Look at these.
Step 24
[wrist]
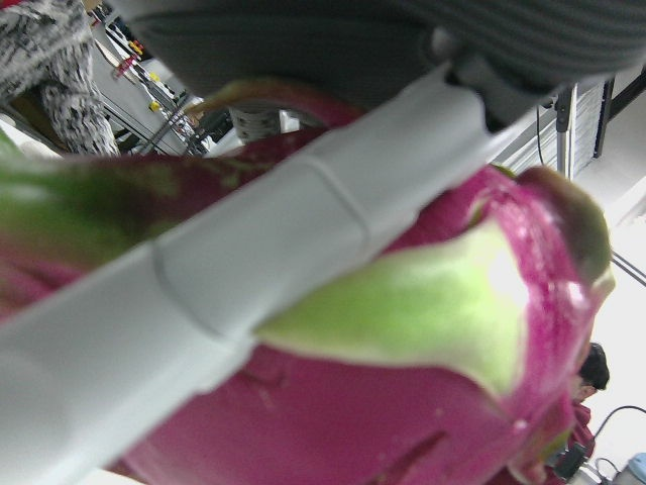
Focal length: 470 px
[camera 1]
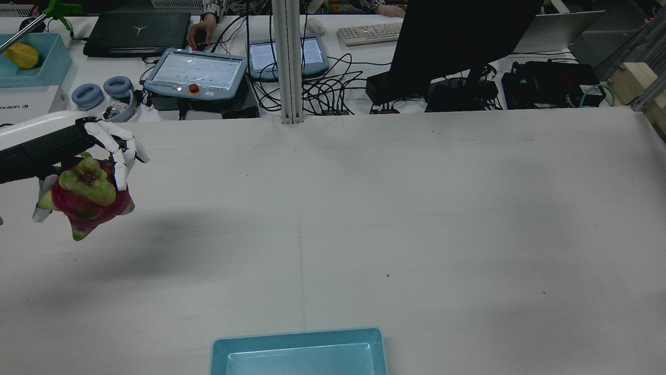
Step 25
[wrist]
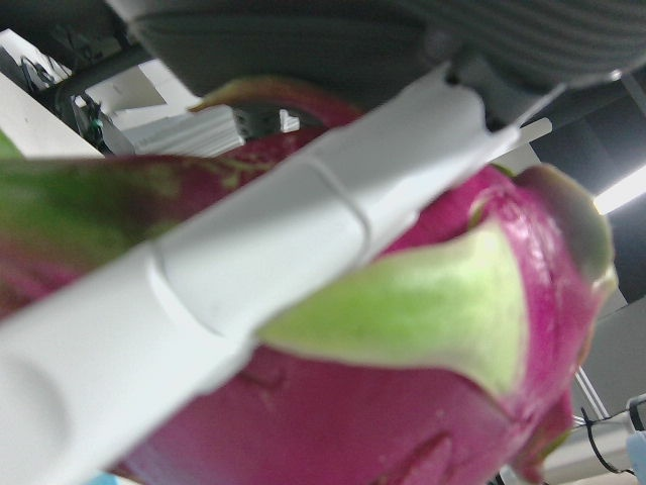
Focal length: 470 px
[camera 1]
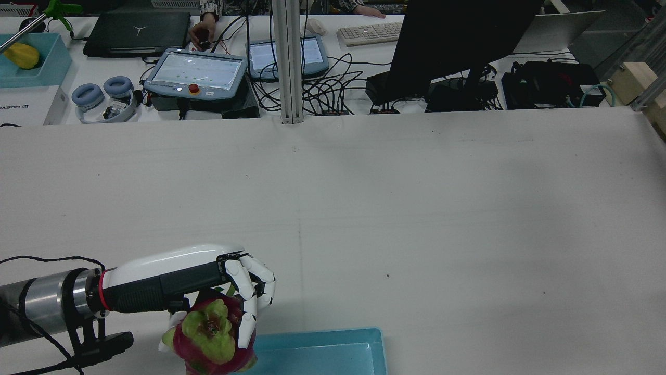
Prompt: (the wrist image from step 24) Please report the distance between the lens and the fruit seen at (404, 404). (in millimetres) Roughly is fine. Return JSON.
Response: {"answer_mm": 79}

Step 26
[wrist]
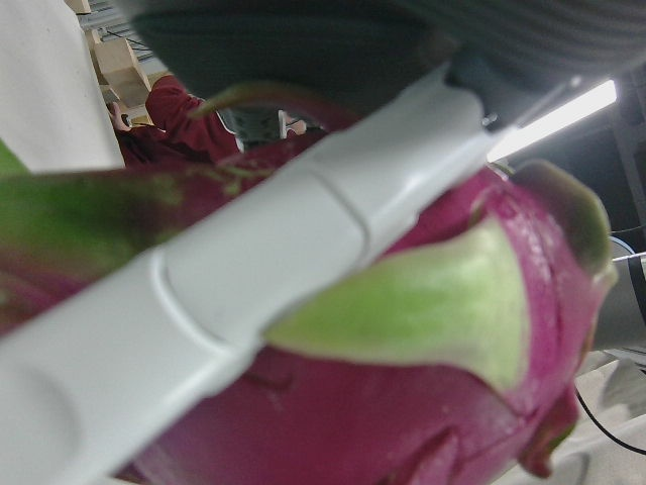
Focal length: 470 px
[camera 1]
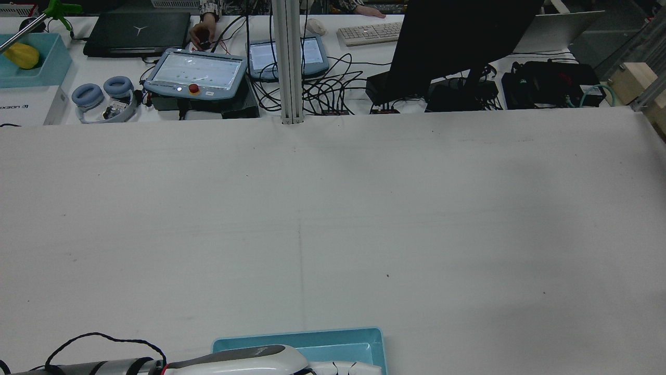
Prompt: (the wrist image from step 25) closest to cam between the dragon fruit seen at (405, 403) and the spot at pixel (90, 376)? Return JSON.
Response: {"answer": "spot at pixel (90, 376)"}

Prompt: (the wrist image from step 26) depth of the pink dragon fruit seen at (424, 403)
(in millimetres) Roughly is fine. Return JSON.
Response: {"answer_mm": 80}

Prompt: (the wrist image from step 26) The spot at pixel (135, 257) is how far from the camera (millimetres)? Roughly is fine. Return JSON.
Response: {"answer_mm": 80}

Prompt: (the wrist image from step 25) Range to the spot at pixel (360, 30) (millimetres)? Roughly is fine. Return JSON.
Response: {"answer_mm": 80}

